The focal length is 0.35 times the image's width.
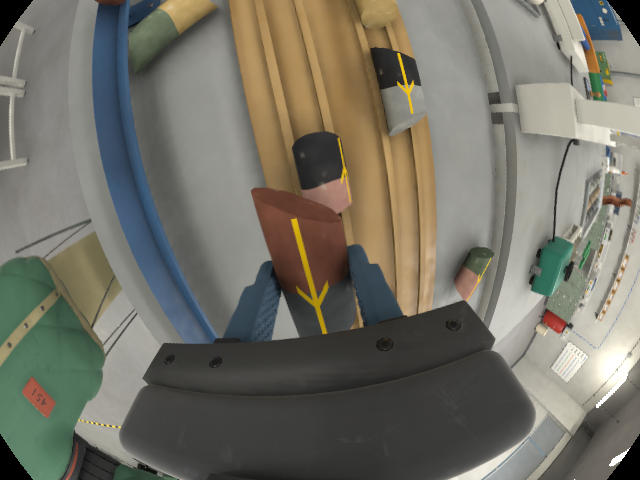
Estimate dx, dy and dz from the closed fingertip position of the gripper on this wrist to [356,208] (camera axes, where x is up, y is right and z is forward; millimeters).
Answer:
(54, 47, 109)

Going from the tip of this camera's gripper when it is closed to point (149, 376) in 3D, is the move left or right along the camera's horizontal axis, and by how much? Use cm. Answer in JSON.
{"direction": "left", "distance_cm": 5.3}

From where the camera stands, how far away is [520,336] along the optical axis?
3.327 m

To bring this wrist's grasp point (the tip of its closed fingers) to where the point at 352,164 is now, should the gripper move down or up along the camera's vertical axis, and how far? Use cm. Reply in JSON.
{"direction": "up", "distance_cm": 10.2}

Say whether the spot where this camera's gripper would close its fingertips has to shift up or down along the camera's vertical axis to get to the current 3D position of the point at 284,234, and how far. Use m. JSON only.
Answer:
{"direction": "up", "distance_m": 0.020}

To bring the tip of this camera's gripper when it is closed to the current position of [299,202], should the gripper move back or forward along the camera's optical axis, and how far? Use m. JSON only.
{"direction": "back", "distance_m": 0.019}

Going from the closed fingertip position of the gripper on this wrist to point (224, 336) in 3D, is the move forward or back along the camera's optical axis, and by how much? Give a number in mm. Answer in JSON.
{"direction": "back", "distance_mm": 66}

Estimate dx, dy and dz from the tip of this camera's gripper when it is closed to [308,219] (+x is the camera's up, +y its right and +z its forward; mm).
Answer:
(27, -1, -42)

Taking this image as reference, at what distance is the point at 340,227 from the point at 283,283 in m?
0.047

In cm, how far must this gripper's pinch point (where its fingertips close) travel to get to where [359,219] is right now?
13.2

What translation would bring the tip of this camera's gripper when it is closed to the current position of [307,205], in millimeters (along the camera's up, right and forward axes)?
(38, -3, -20)

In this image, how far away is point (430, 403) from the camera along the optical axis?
34 millimetres

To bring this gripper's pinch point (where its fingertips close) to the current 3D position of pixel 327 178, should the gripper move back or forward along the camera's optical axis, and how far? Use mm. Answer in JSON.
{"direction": "forward", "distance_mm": 40}

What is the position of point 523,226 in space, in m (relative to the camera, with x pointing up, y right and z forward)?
(0.029, 0.435, 0.343)

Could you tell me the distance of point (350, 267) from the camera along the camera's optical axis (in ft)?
0.417

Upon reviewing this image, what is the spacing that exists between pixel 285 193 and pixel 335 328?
0.093 m

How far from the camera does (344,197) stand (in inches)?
8.05

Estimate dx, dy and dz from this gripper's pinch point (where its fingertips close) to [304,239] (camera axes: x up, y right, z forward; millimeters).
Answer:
(18, -3, -39)

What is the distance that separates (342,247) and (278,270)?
3.9 cm

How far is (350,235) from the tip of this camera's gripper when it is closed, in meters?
0.122
